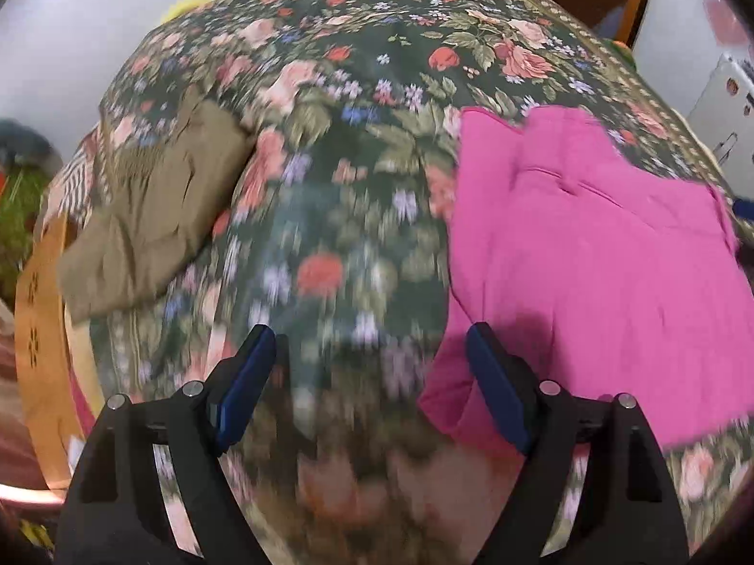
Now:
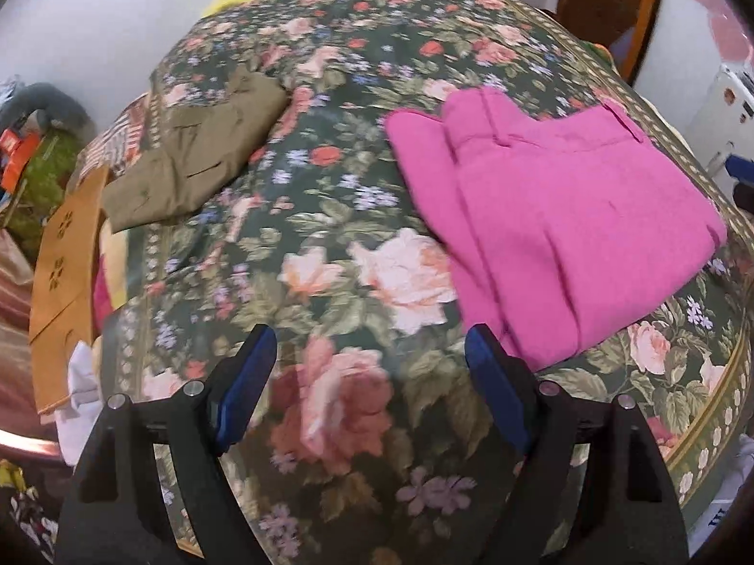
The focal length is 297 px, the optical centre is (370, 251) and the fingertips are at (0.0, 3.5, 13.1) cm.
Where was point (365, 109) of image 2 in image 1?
[371, 178]
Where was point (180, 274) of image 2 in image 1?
[158, 384]
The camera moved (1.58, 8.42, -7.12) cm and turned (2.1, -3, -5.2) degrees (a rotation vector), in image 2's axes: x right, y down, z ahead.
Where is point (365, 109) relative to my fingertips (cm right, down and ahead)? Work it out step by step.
Match in image 1: (371, 178)
Lens distortion: too large to triangulate
Depth ≈ 22.8 cm
Right of the camera ≈ -0.5 cm
Down from the camera ≈ -11.8 cm
From the fingertips = (right, down, depth) - fingertips = (-0.5, -11.8, 22.8) - (0.0, 3.5, 13.1) = (-0.5, -15.3, 9.7) cm
Between the fingers? no
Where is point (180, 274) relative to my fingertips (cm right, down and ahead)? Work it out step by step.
Match in image 1: (158, 384)
Lens distortion: too large to triangulate
Depth ≈ 26.7 cm
Right of the camera ≈ -20.1 cm
Down from the camera ≈ 2.5 cm
From the fingertips = (right, down, depth) - fingertips = (-20.1, 2.5, 26.7) - (0.0, 3.5, 13.1) = (-20.1, -1.0, 13.6) cm
Between the fingers? no
